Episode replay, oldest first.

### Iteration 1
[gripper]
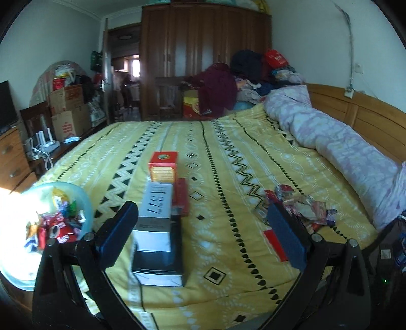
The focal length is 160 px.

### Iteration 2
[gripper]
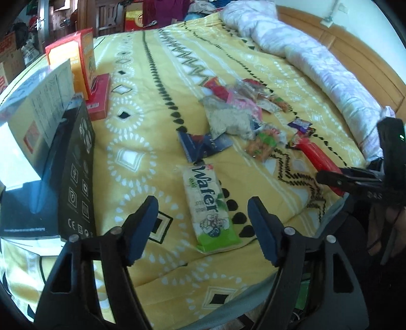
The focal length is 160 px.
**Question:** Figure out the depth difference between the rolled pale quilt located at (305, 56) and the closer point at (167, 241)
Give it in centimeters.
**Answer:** Around 28.2 centimetres deeper.

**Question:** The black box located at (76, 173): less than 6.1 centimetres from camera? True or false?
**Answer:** False.

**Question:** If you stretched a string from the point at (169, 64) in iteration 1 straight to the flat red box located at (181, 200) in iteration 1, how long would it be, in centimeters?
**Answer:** It comes to 198.8 centimetres.

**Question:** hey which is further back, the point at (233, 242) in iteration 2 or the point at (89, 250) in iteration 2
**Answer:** The point at (233, 242) in iteration 2, by depth.

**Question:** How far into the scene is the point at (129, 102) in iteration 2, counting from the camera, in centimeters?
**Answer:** It's 26.5 centimetres away.

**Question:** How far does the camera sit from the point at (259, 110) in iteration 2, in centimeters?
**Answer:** Looks like 30.5 centimetres.

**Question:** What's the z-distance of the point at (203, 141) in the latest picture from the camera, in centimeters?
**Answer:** It's 22.2 centimetres away.

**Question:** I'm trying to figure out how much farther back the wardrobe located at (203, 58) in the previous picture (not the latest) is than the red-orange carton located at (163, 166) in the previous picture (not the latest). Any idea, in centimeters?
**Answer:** I'd say 138.4 centimetres.

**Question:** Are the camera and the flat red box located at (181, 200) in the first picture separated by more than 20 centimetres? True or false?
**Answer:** True.

